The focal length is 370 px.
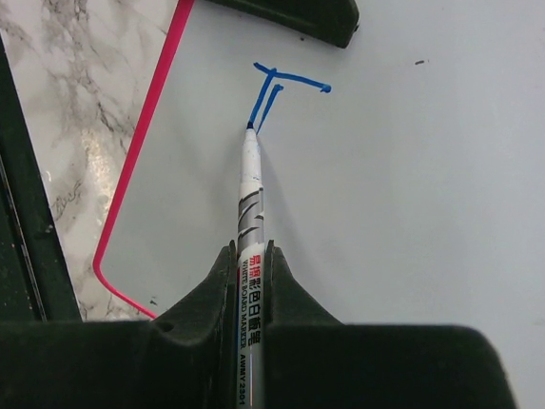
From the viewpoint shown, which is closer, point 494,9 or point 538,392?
point 494,9

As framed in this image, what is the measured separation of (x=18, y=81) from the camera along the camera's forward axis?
1.107ft

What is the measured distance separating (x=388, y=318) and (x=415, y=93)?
0.14 m

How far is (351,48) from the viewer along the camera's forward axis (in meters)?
0.14

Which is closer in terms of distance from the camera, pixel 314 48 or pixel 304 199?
pixel 314 48

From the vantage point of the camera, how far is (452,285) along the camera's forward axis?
0.641ft

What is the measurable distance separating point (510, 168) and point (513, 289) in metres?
0.07

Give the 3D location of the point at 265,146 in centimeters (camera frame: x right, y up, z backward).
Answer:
(-0.3, 2.7, -17.5)

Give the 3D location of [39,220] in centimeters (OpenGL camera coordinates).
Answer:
(-21.0, -1.4, -33.2)

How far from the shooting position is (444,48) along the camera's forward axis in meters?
0.13

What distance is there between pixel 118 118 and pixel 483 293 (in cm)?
32.0

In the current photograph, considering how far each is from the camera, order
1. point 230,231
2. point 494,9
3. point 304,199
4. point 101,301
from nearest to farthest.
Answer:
point 494,9 → point 304,199 → point 230,231 → point 101,301

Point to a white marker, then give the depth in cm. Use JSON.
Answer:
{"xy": [252, 204], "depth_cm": 14.0}

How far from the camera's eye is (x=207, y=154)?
0.621ft

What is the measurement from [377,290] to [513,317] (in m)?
0.07

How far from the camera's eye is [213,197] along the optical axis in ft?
0.68

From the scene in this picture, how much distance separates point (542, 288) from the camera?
18.1 centimetres

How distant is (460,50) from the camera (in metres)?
0.13
